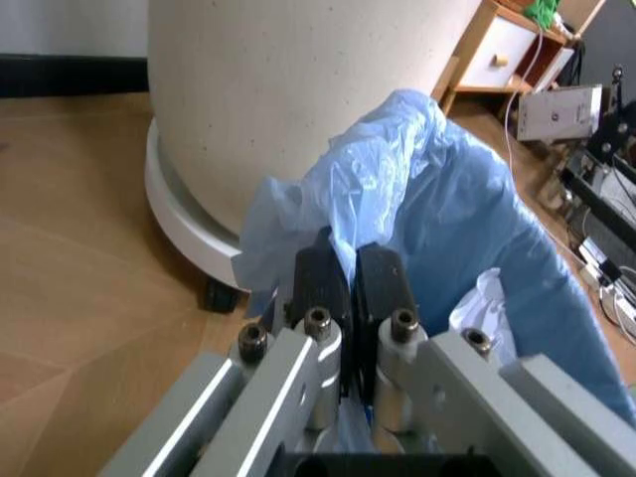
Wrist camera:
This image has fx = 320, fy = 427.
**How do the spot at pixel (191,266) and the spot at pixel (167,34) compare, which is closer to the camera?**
spot at pixel (167,34)

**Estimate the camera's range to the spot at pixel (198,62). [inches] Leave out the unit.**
13.0

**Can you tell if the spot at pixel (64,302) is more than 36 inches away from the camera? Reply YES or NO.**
NO

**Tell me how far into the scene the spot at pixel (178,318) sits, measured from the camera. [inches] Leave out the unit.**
19.1

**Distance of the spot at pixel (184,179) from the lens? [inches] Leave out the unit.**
16.9

